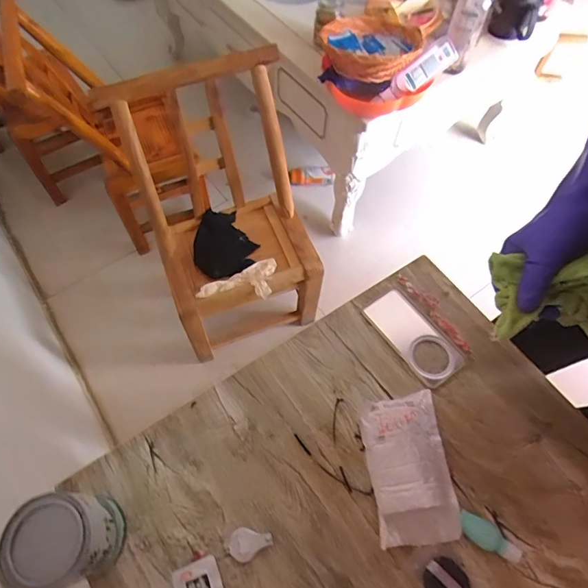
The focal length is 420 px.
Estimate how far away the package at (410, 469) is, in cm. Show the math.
Endpoints: (397, 398), (423, 545)
True span ≈ 20.2 cm
Span in pixels = sqrt((423 - 397)^2 + (545 - 398)^2) = 149 px
Distance from the camera = focal length * true span / span in pixels = 420 * 20.2 / 149 = 56.9 cm
